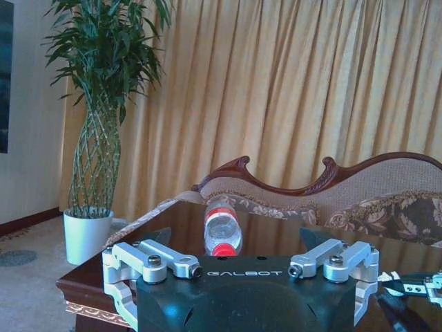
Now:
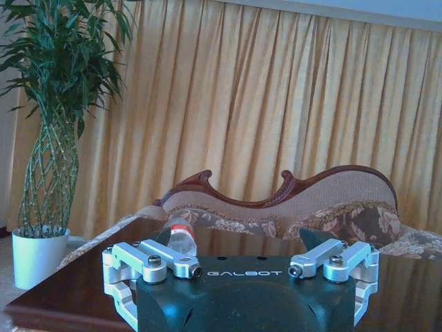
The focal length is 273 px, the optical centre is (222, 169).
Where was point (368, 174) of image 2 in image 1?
[422, 162]
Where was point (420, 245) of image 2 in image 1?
out of view
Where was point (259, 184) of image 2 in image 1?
[298, 171]
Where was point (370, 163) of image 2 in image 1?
[424, 150]
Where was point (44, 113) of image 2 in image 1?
[89, 100]
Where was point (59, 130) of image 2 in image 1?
[102, 116]
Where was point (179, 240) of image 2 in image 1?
[223, 224]
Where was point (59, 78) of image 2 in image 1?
[102, 66]
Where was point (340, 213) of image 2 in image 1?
[388, 203]
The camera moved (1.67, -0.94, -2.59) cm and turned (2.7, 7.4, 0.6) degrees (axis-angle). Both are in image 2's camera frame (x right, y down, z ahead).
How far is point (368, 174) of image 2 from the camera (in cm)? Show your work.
In image 1: (422, 162)
Lens distortion: small
Without the rotation = (422, 162) rotated by (-2.7, -7.4, -0.6) degrees = (372, 173)
Shift in x = 372 − 368 = 4 px, too small to triangulate
Estimated depth ≈ 188.1 cm
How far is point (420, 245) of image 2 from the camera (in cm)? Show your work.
In image 1: out of view, so can't triangulate
Estimated depth ≈ 142.5 cm
